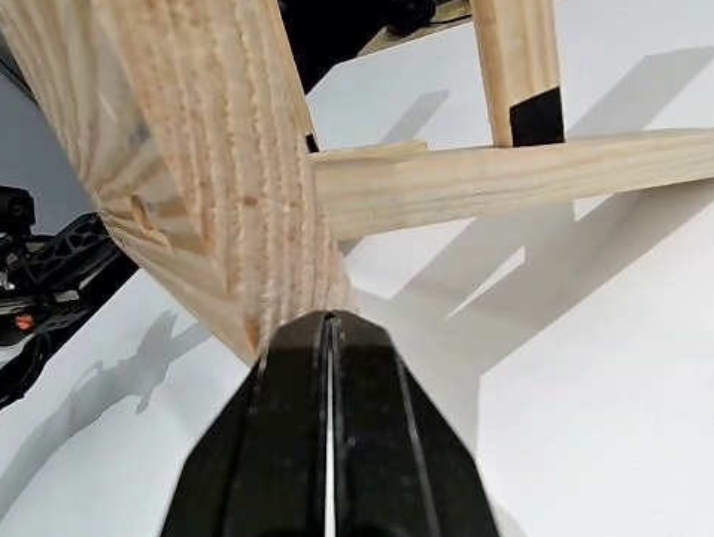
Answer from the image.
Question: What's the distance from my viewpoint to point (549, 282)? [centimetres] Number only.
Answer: 22.2

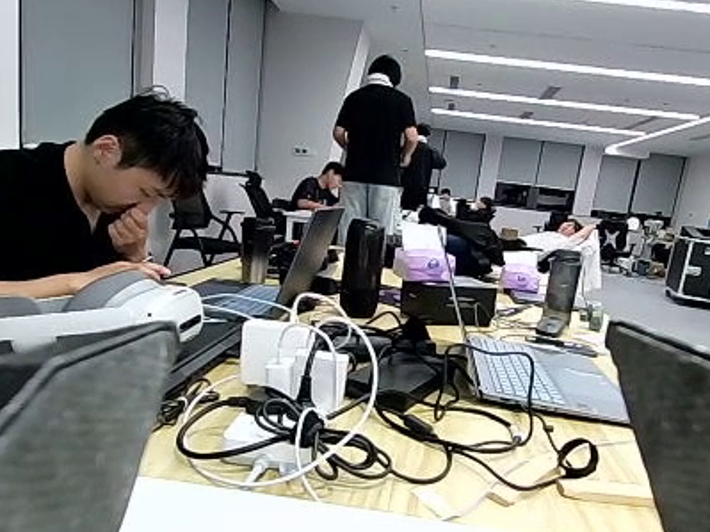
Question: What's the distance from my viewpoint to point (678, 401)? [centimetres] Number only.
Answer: 7.3

